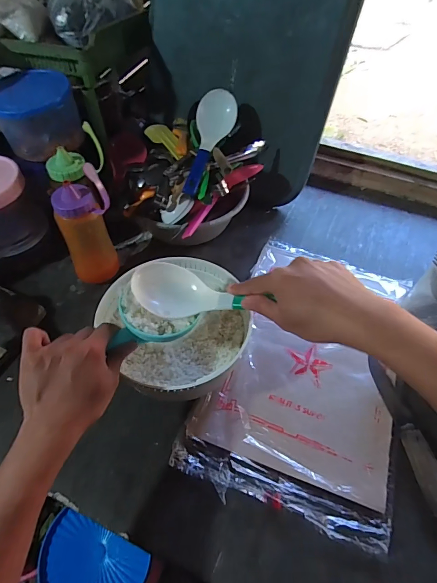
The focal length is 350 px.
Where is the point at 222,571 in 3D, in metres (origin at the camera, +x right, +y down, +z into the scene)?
(0.004, 0.323, 0.404)

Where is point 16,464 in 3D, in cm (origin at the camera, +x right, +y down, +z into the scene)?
(-17.6, 15.1, 30.5)

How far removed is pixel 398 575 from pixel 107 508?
1.140 ft

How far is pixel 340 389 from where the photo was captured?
0.530 metres

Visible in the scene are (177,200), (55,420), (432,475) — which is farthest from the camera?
(177,200)

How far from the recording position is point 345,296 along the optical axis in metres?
0.295

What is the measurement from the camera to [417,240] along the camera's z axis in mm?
725

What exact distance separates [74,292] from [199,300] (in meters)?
0.318

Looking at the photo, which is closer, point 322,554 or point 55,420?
point 55,420

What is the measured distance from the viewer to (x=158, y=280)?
0.414m

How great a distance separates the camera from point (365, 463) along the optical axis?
468 millimetres

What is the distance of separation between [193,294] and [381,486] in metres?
0.346

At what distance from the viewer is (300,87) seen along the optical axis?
0.637 metres

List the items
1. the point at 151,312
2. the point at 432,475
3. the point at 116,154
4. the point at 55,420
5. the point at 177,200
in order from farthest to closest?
the point at 116,154
the point at 177,200
the point at 432,475
the point at 151,312
the point at 55,420

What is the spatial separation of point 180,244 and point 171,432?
14.49 inches

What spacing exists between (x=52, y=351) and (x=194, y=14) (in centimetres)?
64.7

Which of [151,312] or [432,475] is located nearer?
[151,312]

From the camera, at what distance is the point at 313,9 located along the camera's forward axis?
1.868ft

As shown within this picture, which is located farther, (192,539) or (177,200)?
(177,200)

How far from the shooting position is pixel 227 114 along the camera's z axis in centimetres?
62.8

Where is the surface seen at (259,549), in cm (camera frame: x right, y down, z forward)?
(4.8, 30.3, 41.3)

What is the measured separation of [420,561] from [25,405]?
0.479 metres

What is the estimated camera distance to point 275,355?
55.3cm
